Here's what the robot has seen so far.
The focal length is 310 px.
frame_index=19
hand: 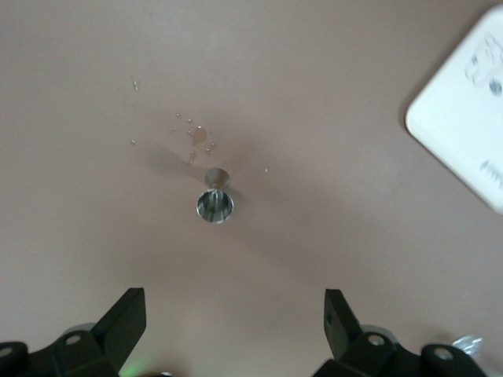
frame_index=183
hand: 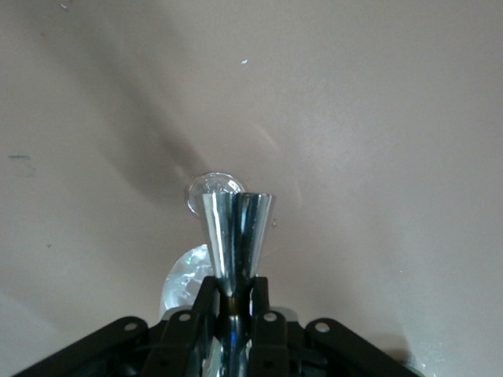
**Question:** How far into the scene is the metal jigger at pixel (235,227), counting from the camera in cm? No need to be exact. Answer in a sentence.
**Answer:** Its depth is about 13 cm.

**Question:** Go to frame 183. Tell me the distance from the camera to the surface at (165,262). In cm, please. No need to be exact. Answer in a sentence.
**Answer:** I'd estimate 40 cm.

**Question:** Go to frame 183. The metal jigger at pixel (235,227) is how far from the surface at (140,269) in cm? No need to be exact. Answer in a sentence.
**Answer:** My estimate is 32 cm.

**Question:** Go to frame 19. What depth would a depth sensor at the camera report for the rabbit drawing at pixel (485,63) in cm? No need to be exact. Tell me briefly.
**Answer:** Looks like 48 cm.

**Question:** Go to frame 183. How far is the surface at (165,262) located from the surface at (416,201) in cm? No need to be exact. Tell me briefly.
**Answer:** About 33 cm apart.

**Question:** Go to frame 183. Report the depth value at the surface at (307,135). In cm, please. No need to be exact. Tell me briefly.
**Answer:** Close to 32 cm.

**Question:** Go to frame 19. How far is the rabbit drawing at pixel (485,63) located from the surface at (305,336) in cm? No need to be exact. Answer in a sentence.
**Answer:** I get 59 cm.

